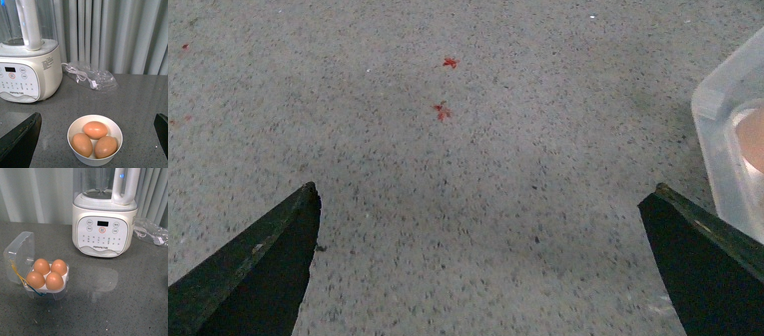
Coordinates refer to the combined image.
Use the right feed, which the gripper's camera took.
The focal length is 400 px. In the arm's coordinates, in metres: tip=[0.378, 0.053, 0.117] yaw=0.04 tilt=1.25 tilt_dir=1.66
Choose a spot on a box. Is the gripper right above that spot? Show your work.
Box: pixel (734, 139)
Where the gripper would land: (493, 335)
Offset right in the picture ≈ 0.141 m
Offset up in the picture ≈ 0.084 m
Picture right, in the arm's axes = (cos(yaw), sin(yaw)) = (cos(0.04), sin(0.04)) = (0.999, 0.040)
Picture up, in the arm's axes = (-sin(yaw), cos(yaw)) = (-0.040, 0.999)
Move = offset right × picture right + offset up × picture up = 0.141 × (0.999, 0.040) + 0.084 × (-0.040, 0.999) = (0.137, 0.090) m
New position = tip + move = (0.378, 0.053) + (0.137, 0.090) = (0.515, 0.143) m
Length of the move = √(0.137² + 0.090²) = 0.164 m
Lined up (within 0.02 m)? 0.164 ≥ 0.02, so no
